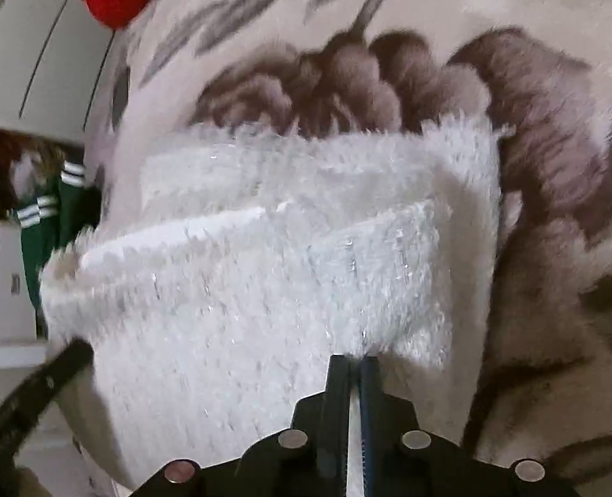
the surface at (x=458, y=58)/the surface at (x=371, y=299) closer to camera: the surface at (x=371, y=299)
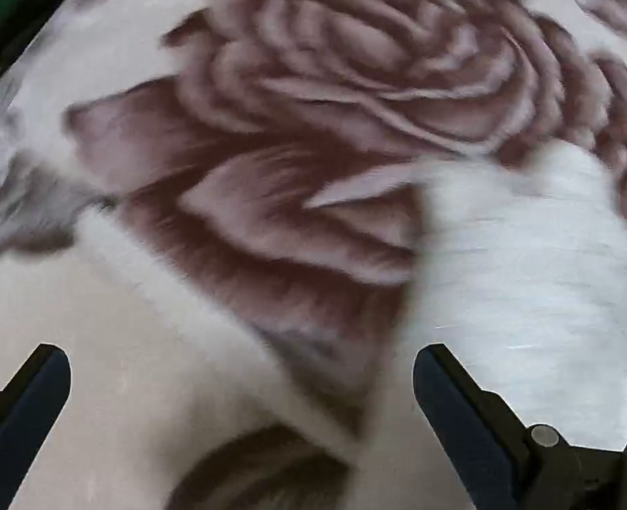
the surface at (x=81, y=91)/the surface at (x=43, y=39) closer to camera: the surface at (x=81, y=91)
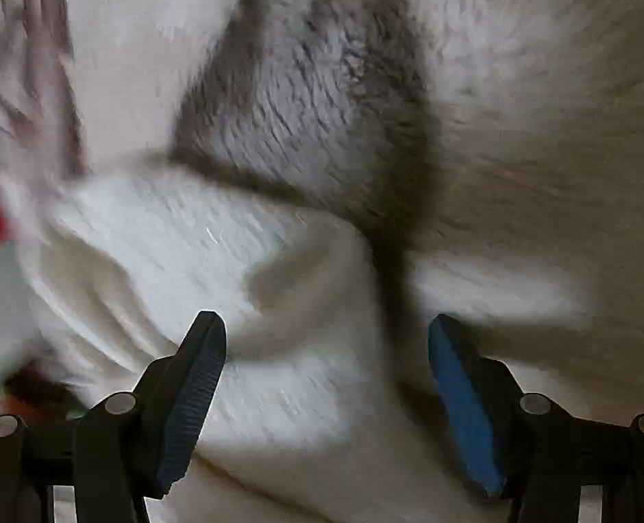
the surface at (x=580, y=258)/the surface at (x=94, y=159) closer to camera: the surface at (x=580, y=258)
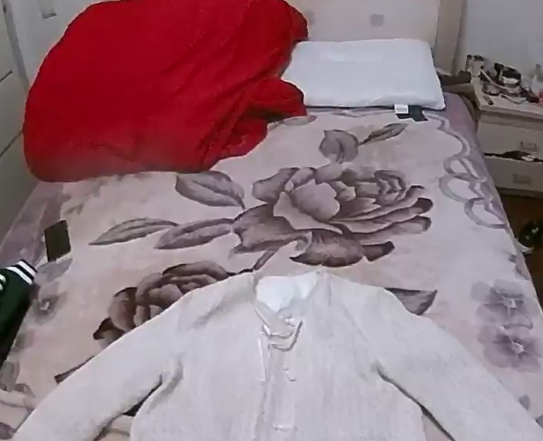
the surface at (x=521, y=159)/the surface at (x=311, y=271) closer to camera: the surface at (x=311, y=271)
